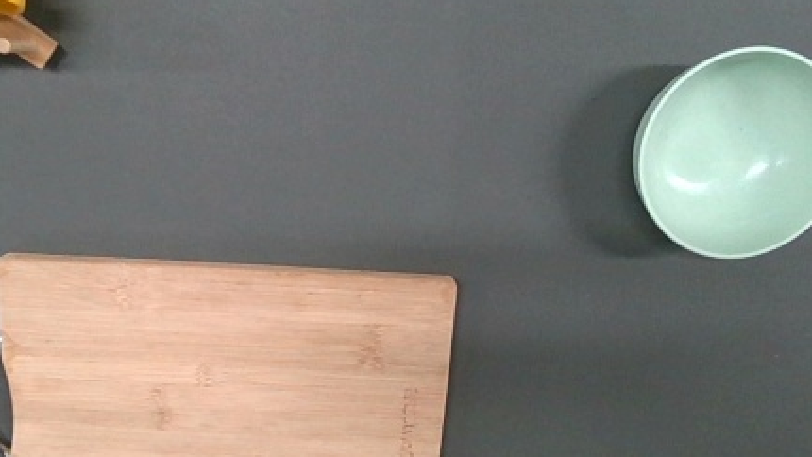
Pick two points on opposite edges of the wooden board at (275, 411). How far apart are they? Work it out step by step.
Real size ≈ 32.4 cm
Edges: (13, 398), (443, 420)
Size in the image = √((443 − 13)² + (420 − 398)²) = 431 px
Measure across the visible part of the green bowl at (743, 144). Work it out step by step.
Real size ≈ 13.0 cm
Edges: (700, 63), (789, 240)
Size in the image = √((789 − 700)² + (240 − 63)²) = 198 px
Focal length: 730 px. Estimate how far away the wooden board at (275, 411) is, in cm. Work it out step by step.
Depth = focal length × real size ÷ size in the image = 730 × 32.4 ÷ 431 = 54.9 cm
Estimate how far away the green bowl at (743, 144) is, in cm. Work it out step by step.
Depth = focal length × real size ÷ size in the image = 730 × 13.0 ÷ 198 = 47.9 cm
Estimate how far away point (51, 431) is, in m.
0.554
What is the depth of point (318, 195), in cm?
51.8
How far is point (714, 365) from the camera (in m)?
0.553
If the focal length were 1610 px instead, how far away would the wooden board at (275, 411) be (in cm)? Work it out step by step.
Depth = focal length × real size ÷ size in the image = 1610 × 32.4 ÷ 431 = 121.0 cm
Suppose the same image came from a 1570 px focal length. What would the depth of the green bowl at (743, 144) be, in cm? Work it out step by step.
Depth = focal length × real size ÷ size in the image = 1570 × 13.0 ÷ 198 = 103.1 cm
